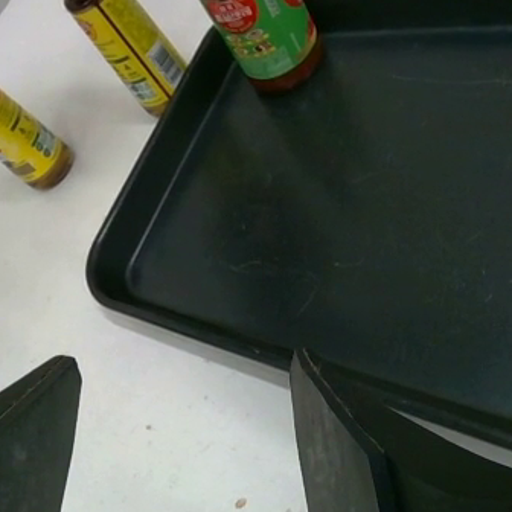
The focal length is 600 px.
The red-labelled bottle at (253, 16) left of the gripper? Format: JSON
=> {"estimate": false}
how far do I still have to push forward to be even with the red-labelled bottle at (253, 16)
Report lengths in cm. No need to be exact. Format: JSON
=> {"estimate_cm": 26}
